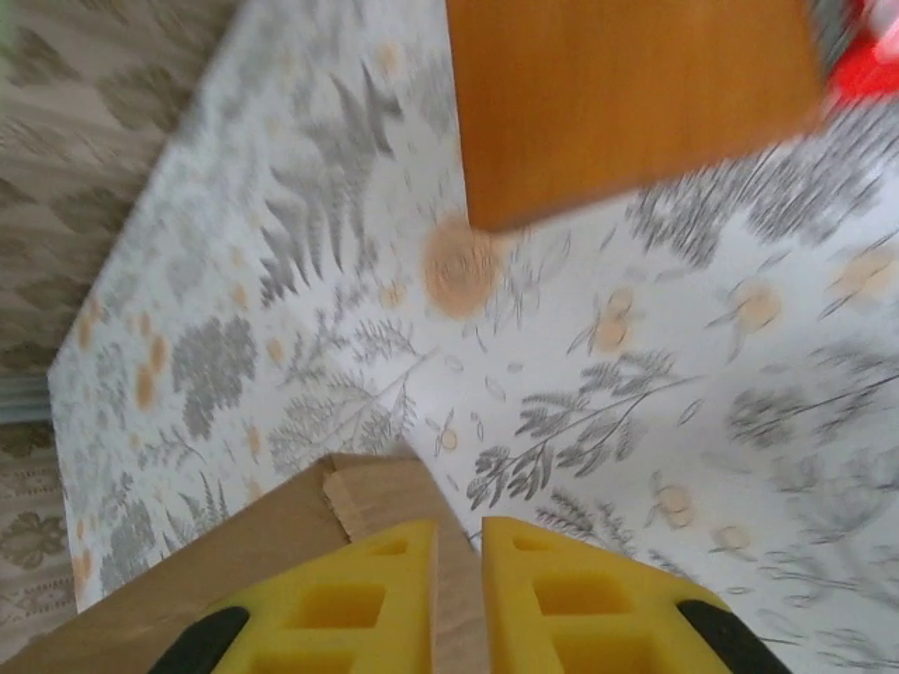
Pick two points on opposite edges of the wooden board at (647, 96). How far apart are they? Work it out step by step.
Physical span ≈ 12.4 cm
Endpoints: (460, 116), (822, 78)
Span in the image = √((822 - 460)² + (116 - 78)²) = 364 px
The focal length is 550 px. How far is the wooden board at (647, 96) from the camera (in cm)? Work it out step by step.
Distance from the camera = focal length · physical span / span in the image = 550 · 12.4 / 364 = 18.7 cm
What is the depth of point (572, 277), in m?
0.21
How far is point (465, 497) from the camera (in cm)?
23.9
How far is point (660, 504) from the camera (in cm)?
18.4
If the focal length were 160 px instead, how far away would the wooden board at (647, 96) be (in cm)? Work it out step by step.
Distance from the camera = focal length · physical span / span in the image = 160 · 12.4 / 364 = 5.5 cm
